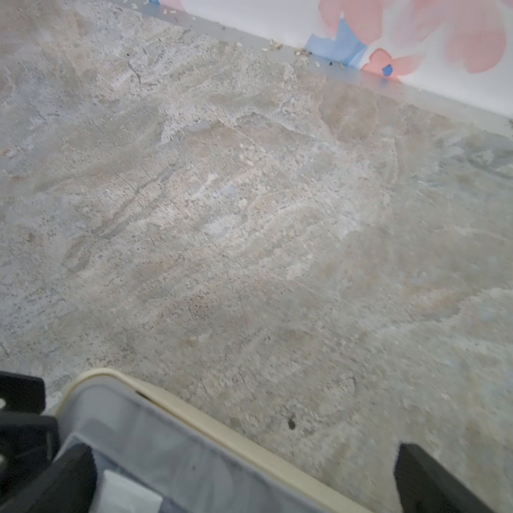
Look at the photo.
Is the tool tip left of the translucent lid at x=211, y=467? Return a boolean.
False
